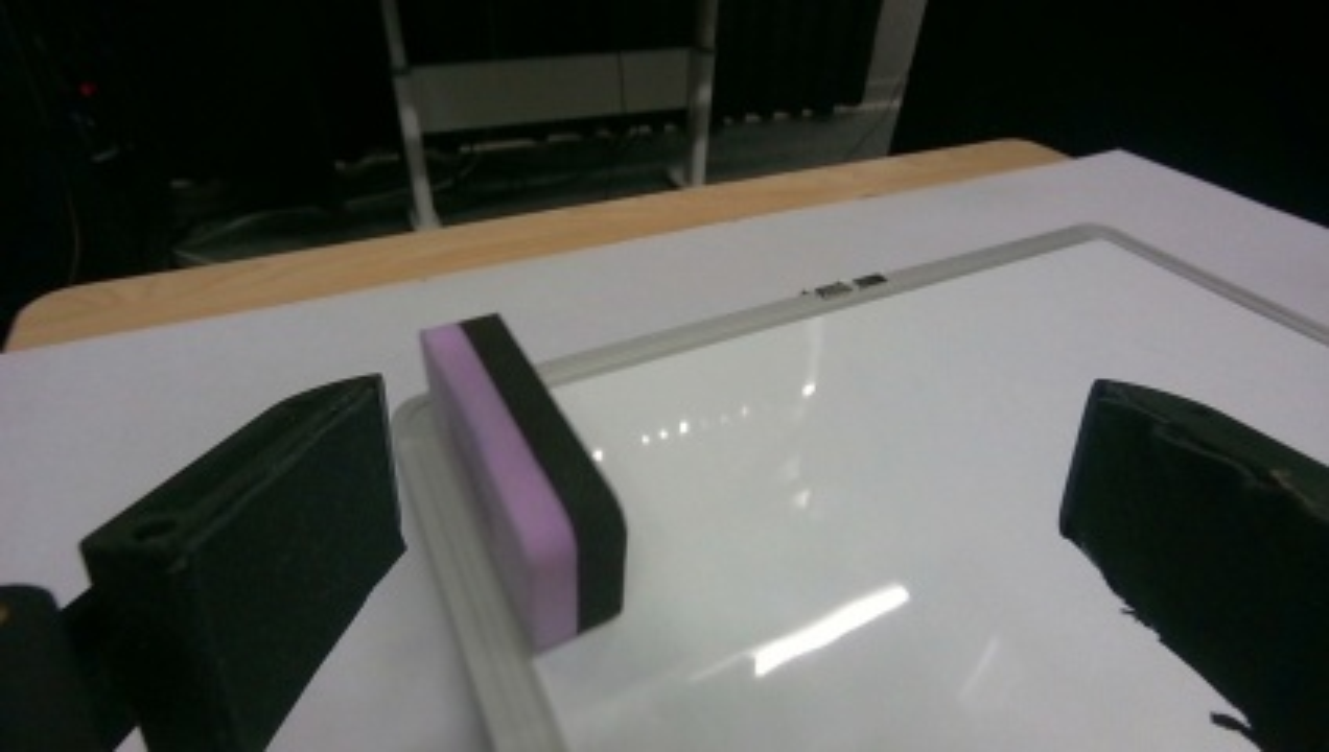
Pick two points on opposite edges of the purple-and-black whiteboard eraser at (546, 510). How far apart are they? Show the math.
True size ~ 10.8 cm
Opposite edges: (469, 320), (593, 625)
Size in pixels = sqrt((593 - 469)**2 + (625 - 320)**2) = 329 px
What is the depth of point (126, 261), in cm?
121.7
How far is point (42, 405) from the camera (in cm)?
27.6
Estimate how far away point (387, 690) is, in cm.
19.3
